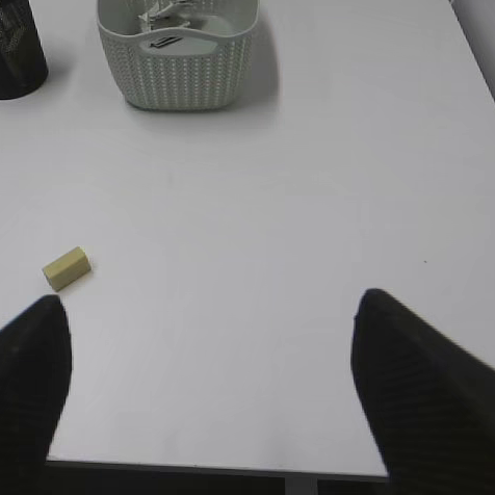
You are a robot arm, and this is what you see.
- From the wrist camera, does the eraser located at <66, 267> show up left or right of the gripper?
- Easy: left.
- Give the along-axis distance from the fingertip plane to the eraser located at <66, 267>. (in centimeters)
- Around 22.2 centimeters to go.
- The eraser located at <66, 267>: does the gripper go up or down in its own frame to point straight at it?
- It's down.
